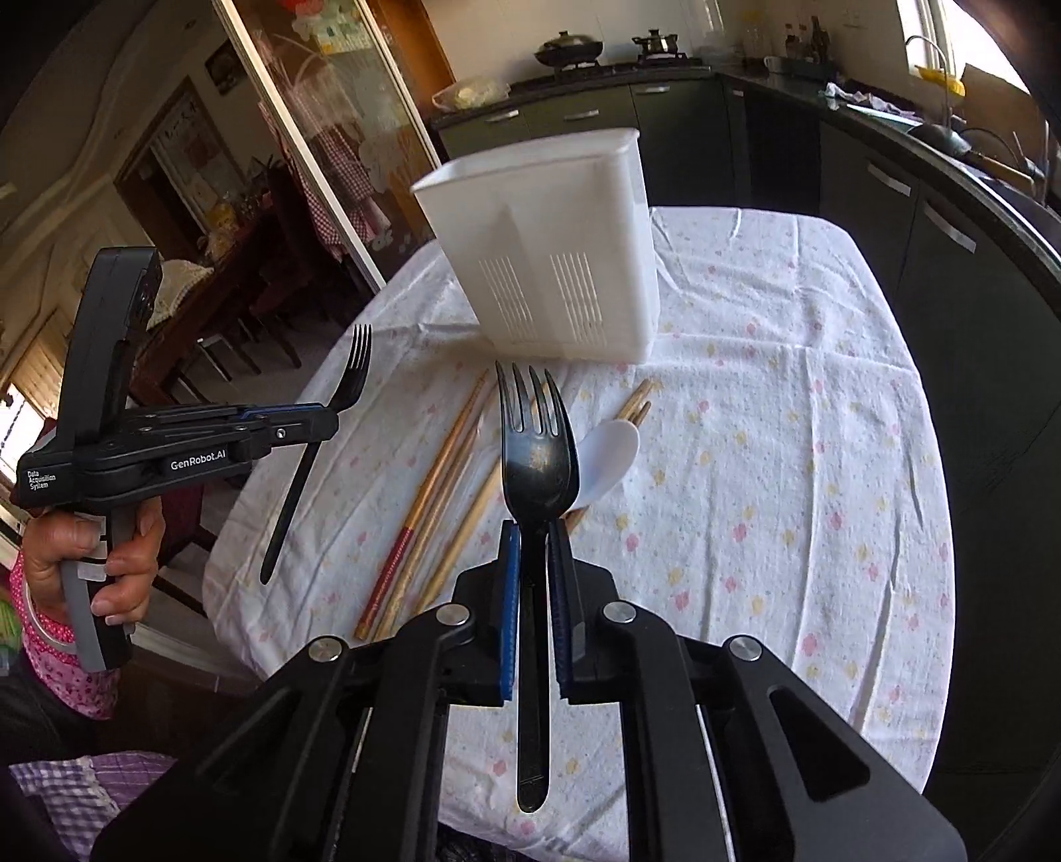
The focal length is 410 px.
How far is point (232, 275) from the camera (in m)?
1.499
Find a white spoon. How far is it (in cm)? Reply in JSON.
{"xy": [605, 450], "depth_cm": 23.4}
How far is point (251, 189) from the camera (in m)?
1.789
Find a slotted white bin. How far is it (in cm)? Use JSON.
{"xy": [543, 231], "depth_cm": 22.0}
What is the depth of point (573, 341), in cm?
29.4
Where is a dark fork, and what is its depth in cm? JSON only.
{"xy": [351, 384], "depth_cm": 22.6}
